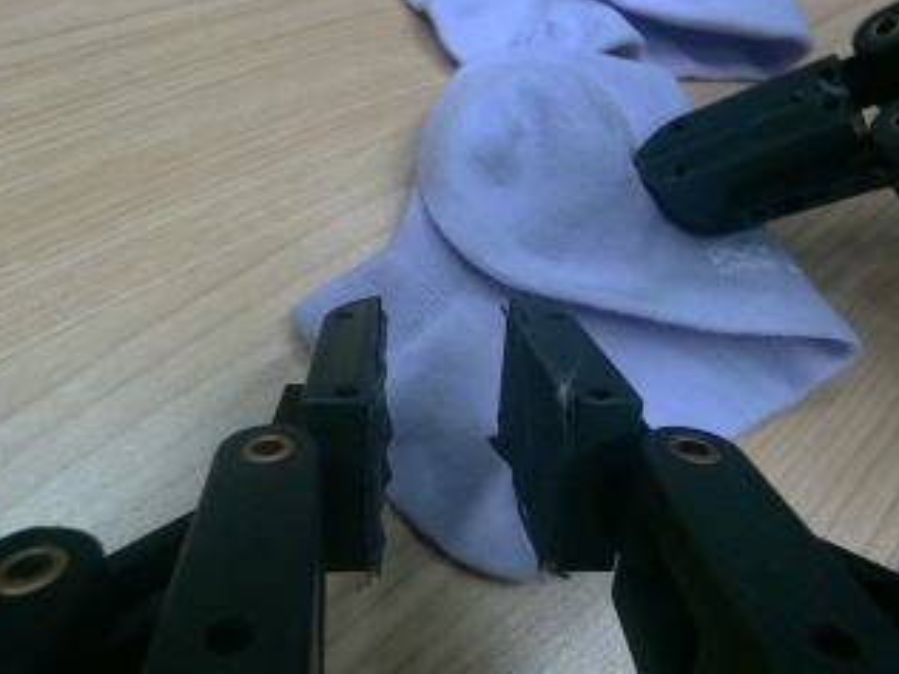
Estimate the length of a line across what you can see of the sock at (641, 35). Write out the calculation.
Real span ≈ 10.5 cm
Opposite edges: (439, 35), (809, 35)
Span in pixels = 809 - 439 = 370 px
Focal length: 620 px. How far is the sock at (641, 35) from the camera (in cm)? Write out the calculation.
Distance from the camera = focal length · real span / span in pixels = 620 · 10.5 / 370 = 17.6 cm
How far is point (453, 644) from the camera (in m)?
0.099
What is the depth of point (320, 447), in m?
0.074
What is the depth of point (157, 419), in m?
0.112
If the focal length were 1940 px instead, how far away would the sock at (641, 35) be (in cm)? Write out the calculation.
Distance from the camera = focal length · real span / span in pixels = 1940 · 10.5 / 370 = 55.1 cm
